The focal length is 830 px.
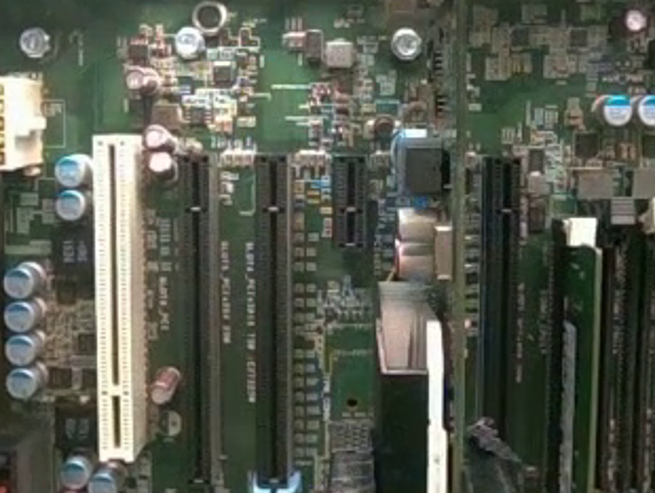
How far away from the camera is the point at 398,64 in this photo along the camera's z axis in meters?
0.222

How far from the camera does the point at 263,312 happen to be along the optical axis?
0.230 metres

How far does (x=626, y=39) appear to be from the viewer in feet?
0.715

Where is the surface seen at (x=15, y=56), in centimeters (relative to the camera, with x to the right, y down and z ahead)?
(-8.4, -5.1, 22.5)

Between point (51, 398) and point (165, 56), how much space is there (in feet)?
0.325

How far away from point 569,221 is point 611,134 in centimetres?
3.1

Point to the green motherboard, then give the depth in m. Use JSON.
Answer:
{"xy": [290, 117], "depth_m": 0.225}

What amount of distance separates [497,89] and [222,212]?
8.2cm

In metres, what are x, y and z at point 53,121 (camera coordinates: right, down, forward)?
(-0.074, -0.034, 0.227)

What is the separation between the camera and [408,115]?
0.224 metres

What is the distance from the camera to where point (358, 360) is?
0.766 ft

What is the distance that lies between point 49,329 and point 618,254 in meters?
0.155

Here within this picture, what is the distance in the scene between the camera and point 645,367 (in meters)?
0.227

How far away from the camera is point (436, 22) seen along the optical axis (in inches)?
8.62

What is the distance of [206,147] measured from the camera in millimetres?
227

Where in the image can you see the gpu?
(413, 400)
